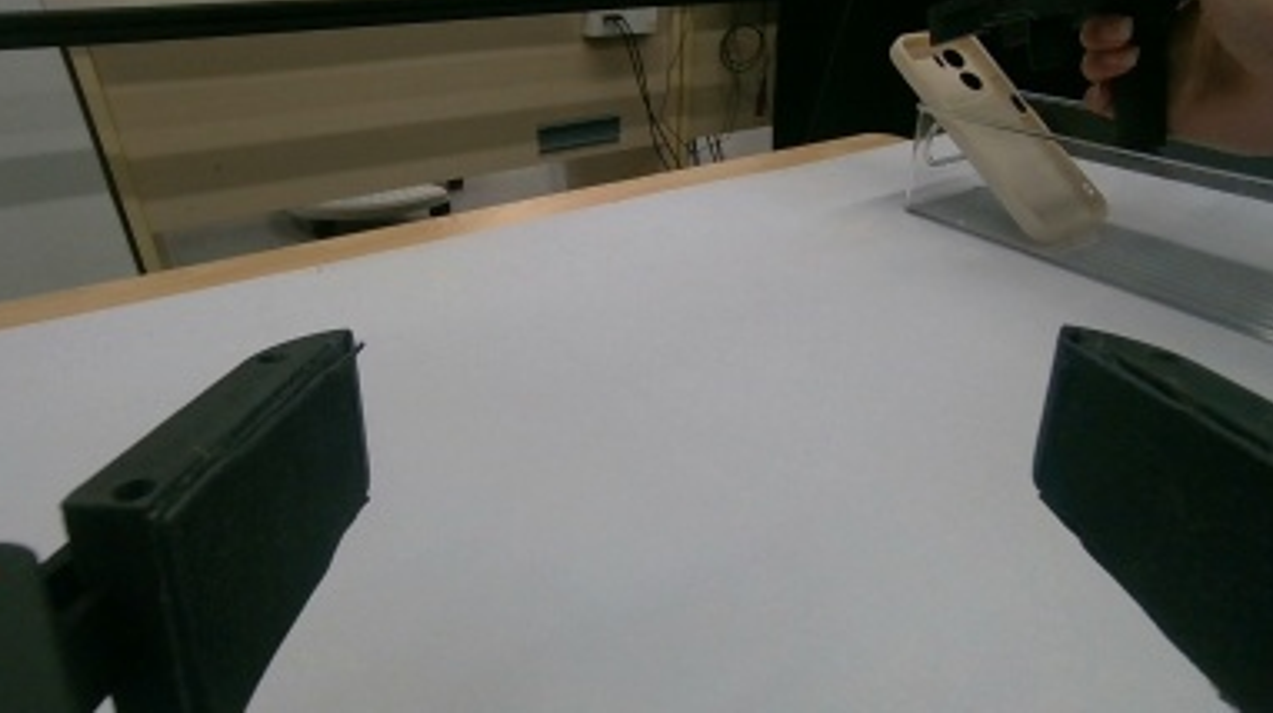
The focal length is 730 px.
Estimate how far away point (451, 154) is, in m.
1.53
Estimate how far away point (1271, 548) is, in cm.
6.3
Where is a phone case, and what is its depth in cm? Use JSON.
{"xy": [1044, 188], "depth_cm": 46.0}
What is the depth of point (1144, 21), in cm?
38.4
